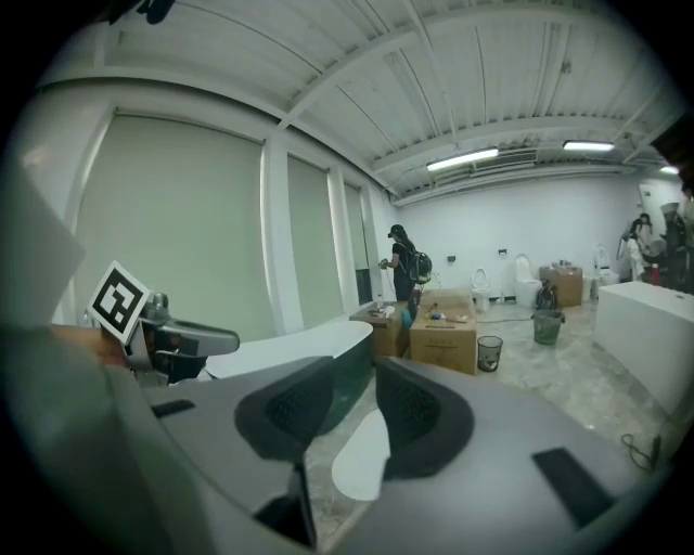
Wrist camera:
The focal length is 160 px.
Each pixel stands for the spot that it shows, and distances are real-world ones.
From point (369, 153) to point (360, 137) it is 0.43 m.
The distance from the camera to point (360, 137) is 1.95 m.
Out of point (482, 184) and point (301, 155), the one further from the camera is point (482, 184).
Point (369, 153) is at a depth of 2.34 m.
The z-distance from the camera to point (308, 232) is 1.88 m.
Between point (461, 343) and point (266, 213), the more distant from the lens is point (266, 213).
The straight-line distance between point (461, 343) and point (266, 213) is 2.05 m.
